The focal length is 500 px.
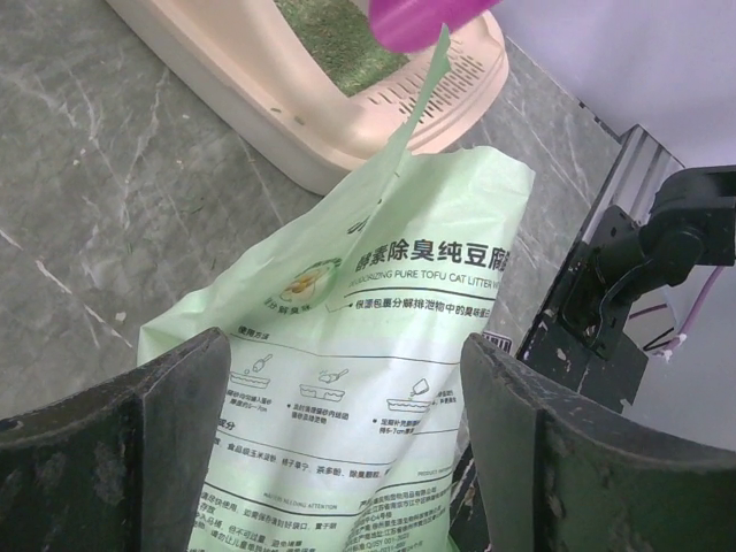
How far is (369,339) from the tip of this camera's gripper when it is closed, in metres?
0.092

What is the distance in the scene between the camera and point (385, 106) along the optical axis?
37.4cm

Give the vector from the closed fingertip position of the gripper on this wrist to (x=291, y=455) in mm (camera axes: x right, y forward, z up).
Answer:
(-28, 79, -65)

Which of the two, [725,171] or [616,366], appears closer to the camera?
[725,171]

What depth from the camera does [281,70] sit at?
329 mm

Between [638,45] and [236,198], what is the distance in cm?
56.4

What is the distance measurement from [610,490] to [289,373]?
20.3 centimetres

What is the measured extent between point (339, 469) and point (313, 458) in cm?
1.3

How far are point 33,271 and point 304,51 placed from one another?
0.743 feet

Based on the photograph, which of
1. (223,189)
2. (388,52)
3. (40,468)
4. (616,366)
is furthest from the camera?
(388,52)

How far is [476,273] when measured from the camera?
9.53 inches

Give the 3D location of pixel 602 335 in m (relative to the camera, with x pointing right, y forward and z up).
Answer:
(0.232, 0.491, -0.059)

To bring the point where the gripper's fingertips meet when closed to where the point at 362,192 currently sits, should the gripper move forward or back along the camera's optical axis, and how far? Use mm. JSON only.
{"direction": "forward", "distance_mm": 71}

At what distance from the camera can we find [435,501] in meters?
0.269

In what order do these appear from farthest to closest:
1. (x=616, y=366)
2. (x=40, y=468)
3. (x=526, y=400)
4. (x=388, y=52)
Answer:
(x=388, y=52) → (x=616, y=366) → (x=526, y=400) → (x=40, y=468)

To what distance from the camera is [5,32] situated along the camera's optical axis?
0.368 m

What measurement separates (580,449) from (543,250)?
47.9 centimetres

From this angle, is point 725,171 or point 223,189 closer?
point 223,189

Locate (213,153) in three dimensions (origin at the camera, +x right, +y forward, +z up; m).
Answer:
(-0.126, 0.402, 0.099)

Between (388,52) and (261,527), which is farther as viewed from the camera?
(388,52)

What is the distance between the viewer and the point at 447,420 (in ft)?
0.902

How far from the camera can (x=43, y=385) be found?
0.956ft

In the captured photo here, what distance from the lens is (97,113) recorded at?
37.4 cm

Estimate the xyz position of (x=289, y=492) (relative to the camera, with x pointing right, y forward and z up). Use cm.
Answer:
(-3.6, 22.3, -9.8)

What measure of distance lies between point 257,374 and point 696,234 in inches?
14.96

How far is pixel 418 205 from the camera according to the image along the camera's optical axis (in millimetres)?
257

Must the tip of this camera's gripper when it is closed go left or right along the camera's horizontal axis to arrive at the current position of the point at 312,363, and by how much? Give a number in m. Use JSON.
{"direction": "left", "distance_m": 0.021}
